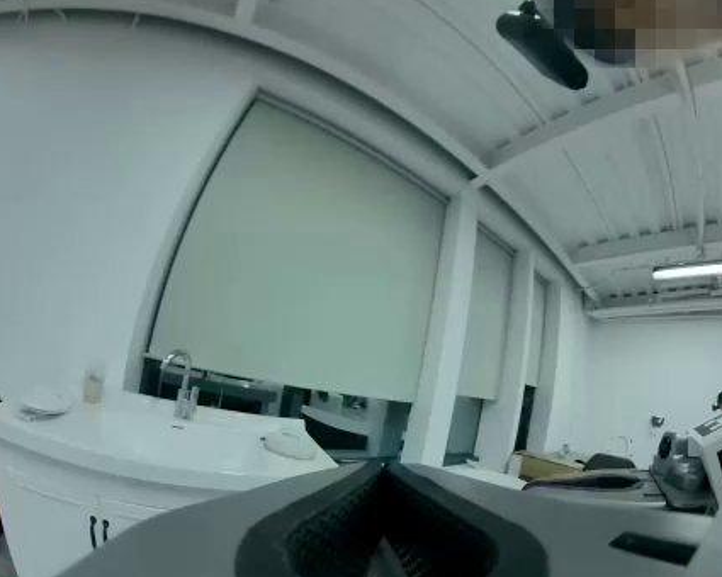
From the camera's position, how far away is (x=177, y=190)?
953 millimetres

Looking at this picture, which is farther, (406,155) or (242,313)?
(406,155)

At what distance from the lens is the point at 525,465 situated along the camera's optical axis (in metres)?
1.351

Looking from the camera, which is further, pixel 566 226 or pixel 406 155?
pixel 566 226

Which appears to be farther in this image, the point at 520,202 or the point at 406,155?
the point at 520,202

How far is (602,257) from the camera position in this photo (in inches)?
74.80

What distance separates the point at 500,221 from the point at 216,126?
1.947m

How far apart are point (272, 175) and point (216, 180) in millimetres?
252

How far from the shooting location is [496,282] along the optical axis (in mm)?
1958

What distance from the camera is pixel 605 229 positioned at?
1.768 m

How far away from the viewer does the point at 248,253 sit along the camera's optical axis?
1078mm

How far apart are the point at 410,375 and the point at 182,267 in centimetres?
127.0

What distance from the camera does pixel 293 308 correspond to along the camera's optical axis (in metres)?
1.143

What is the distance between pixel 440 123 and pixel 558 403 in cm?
265.4

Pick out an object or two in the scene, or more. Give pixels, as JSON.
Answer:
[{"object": "white cabinet", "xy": [46, 526]}, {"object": "sink worktop", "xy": [158, 438]}]

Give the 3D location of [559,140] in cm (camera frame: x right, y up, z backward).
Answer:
(113.0, 93.3, -120.8)

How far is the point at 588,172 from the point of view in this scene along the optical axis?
142.4cm

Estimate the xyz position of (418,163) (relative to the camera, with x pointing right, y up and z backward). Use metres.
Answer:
(0.350, 0.797, -1.564)
